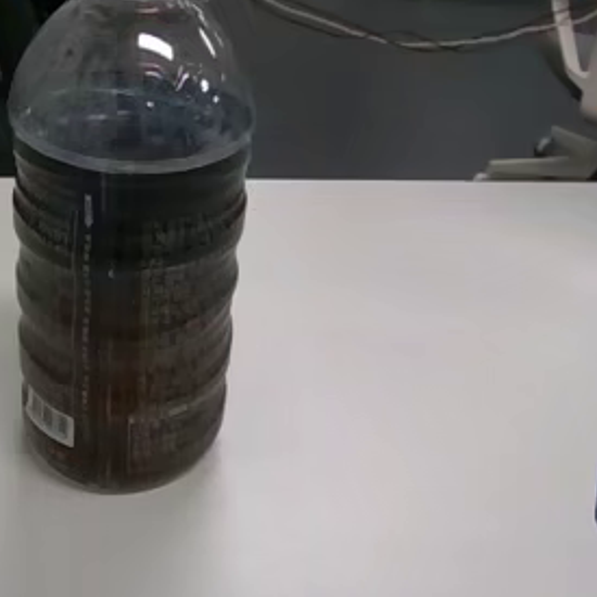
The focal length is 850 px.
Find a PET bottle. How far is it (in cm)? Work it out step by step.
Pixel: (129, 226)
Edges: (16, 181), (246, 181)
Apparent span = 246 − 16 = 230 px
Physical span ≈ 6.4 cm
Distance from the camera = focal length × physical span / apparent span = 850 × 6.4 / 230 = 23.7 cm
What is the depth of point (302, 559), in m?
0.260
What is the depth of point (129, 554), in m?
0.255
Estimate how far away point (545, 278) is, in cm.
42.8
